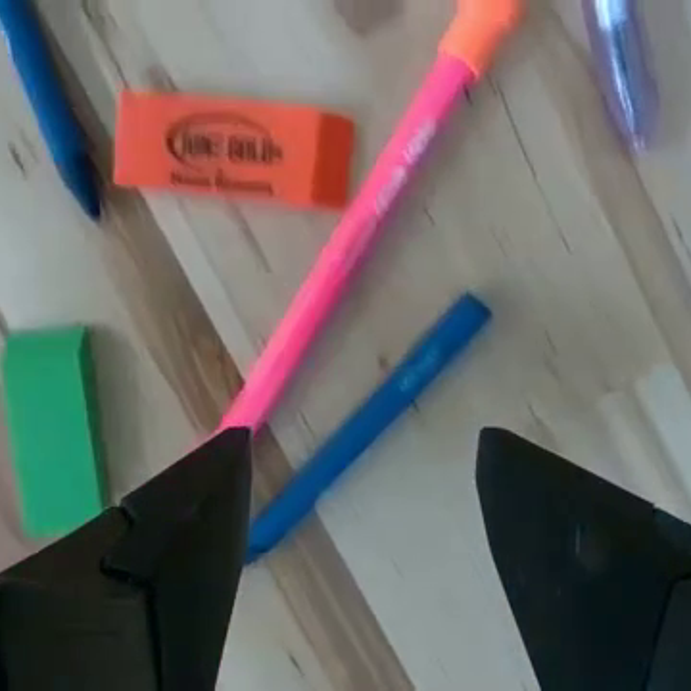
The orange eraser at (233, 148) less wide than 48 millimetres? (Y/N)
Y

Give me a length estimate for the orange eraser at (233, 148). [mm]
51 millimetres

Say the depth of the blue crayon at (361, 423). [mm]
139 millimetres

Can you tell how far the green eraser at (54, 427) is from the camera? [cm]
14.5 centimetres

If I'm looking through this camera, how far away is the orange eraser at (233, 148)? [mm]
131 millimetres

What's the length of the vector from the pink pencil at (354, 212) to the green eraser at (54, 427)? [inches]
3.3 inches

